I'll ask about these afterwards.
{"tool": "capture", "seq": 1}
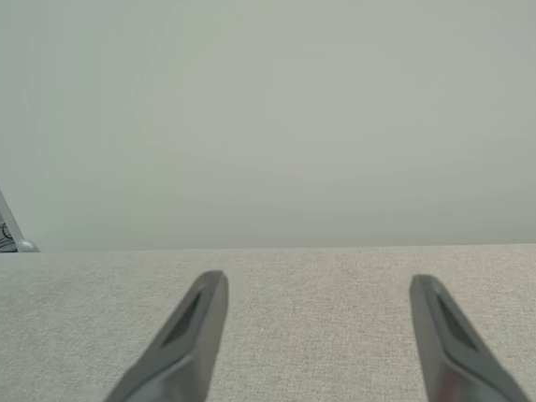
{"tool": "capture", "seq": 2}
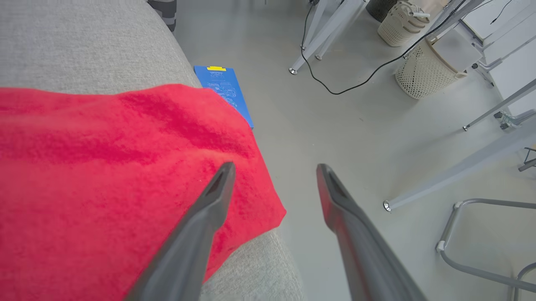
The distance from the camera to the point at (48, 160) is 5.2 in.
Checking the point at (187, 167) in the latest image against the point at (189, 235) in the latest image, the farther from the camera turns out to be the point at (187, 167) in the latest image.
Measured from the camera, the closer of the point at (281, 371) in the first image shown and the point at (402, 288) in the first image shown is the point at (281, 371) in the first image shown.
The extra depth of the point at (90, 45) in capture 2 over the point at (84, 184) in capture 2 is 2.5 in.
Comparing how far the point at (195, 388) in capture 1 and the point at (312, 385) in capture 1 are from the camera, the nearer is the point at (195, 388) in capture 1.
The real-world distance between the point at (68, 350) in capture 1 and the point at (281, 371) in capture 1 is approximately 7.1 in.
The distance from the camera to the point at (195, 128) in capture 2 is 7.3 in.
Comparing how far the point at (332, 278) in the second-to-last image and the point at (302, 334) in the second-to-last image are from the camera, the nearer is the point at (302, 334) in the second-to-last image.
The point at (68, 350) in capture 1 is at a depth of 14.7 in.
